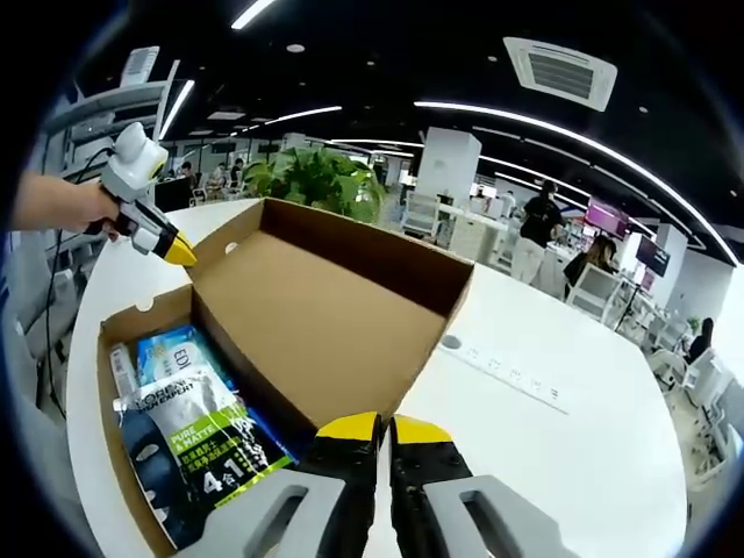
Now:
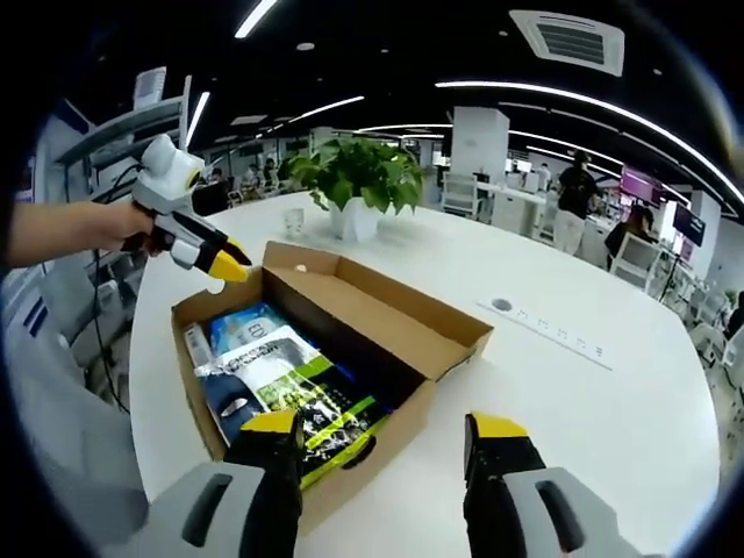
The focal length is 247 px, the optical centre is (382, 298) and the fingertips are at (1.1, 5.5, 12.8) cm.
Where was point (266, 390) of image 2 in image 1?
[177, 438]
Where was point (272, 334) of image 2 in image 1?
[192, 367]
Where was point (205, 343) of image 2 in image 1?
[129, 368]
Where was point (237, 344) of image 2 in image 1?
[161, 372]
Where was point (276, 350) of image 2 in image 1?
[191, 389]
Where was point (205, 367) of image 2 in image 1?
[123, 401]
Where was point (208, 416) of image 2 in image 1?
[124, 458]
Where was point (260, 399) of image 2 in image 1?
[172, 447]
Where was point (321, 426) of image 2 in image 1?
[230, 488]
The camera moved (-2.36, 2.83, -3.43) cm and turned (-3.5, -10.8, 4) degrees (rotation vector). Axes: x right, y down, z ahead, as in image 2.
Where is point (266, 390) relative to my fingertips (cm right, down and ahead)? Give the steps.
Same point in image 1: (177, 438)
Lens distortion: too large to triangulate
Estimated depth ≈ 17.7 cm
Right of the camera ≈ -9.6 cm
Down from the camera ≈ 7.6 cm
Offset = (right, down, depth) - fingertips = (-9.6, 7.6, 17.7) - (1.1, 5.5, 12.8) = (-10.7, 2.1, 4.9) cm
Between the fingers? no
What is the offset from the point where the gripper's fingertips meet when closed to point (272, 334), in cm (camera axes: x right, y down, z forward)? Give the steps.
Same point in image 1: (192, 367)
Lens distortion: too large to triangulate
Estimated depth ≈ 24.5 cm
Right of the camera ≈ -11.9 cm
Down from the camera ≈ 3.8 cm
Offset = (right, down, depth) - fingertips = (-11.9, 3.8, 24.5) - (1.1, 5.5, 12.8) = (-13.0, -1.7, 11.7) cm
Between the fingers? no
